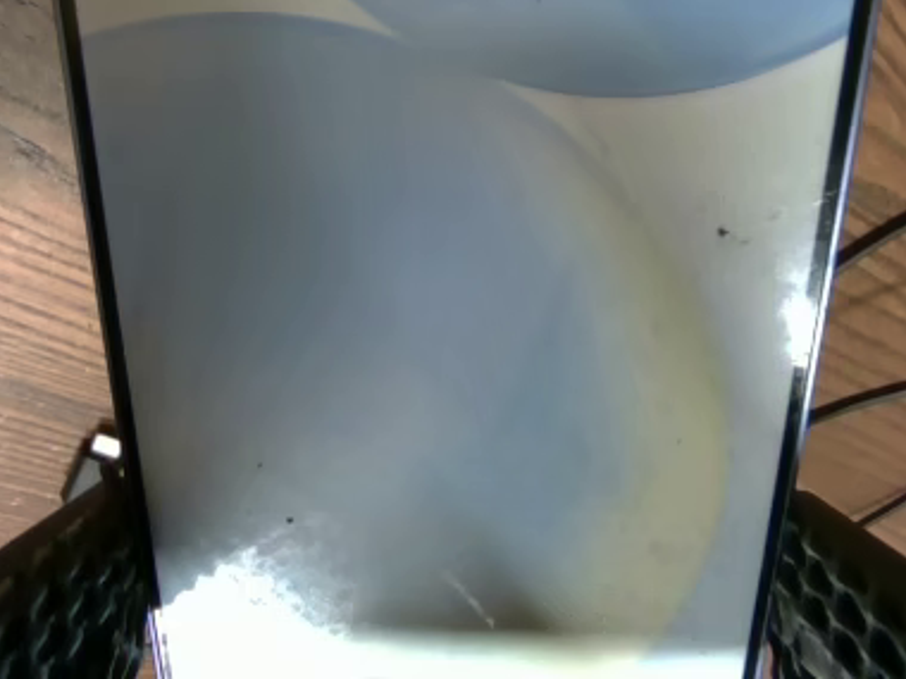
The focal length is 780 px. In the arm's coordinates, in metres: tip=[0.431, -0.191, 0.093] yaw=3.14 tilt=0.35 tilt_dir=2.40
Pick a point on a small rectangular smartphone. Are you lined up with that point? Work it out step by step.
Small rectangular smartphone: at (463, 58)
Going straight down, the gripper lands at: (461, 525)
Offset right in the image ≈ 0.004 m
Offset up in the image ≈ 0.055 m
Image right, in the arm's axes = (cos(yaw), sin(yaw)) = (cos(3.14), sin(3.14)) = (-1.000, 0.002)
Image up, in the arm's axes = (-sin(yaw), cos(yaw)) = (-0.002, -1.000)
Move = offset right * image right + offset up * image up = 0.004 * (-1.000, 0.002) + 0.055 * (-0.002, -1.000) = (-0.004, -0.055) m
Target = tip + move = (0.431, -0.191) + (-0.004, -0.055) = (0.427, -0.246) m
Distance to move = sqrt((-0.004)^2 + (-0.055)^2) = 0.055 m
Lined up (within 0.02 m)? 0.055 >= 0.02, so no
